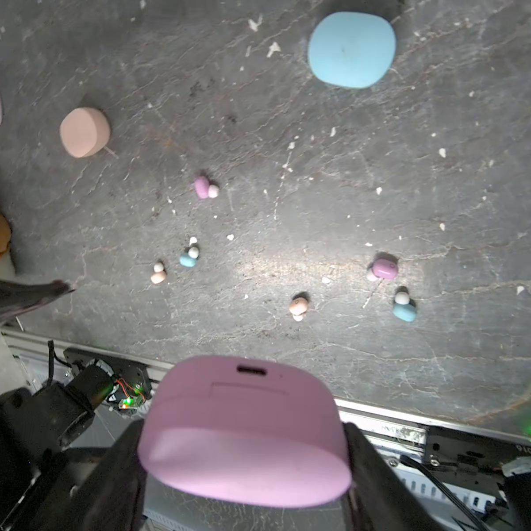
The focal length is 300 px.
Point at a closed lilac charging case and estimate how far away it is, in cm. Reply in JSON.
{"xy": [246, 432], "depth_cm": 7.1}
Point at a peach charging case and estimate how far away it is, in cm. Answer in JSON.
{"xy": [84, 132], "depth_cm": 32.8}
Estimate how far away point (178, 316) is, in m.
0.423
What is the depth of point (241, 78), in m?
0.268
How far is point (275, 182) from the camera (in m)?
0.293
